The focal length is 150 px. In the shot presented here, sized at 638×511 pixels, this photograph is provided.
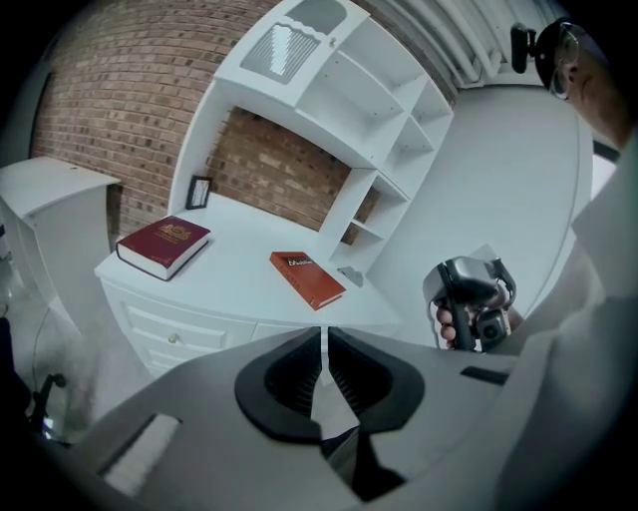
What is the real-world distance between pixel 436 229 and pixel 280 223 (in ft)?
3.232

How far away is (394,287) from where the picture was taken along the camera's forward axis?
40.14 inches

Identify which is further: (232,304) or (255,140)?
(255,140)

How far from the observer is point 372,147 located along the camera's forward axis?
629mm

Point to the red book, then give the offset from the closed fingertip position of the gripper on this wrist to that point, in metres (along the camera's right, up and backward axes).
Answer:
[308, 279], offset (-0.052, -0.031, -0.371)

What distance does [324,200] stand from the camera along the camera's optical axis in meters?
0.897

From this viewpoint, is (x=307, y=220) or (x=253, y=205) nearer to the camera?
(x=253, y=205)

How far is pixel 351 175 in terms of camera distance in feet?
2.478

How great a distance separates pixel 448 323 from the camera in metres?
0.127

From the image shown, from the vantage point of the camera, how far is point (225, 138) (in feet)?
1.853

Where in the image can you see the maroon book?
(162, 246)

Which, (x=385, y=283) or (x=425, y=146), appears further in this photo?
(x=385, y=283)

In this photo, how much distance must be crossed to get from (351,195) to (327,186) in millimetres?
221

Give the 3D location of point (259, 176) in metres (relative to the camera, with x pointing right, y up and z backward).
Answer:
(-0.330, 0.412, -0.717)

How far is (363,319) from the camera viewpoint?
0.491 meters

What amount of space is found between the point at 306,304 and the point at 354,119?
92.1 centimetres

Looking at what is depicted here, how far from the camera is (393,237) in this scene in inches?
44.62

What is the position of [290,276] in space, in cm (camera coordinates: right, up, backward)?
(-10.0, -7.3, -46.8)

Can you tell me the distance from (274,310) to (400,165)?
1024mm
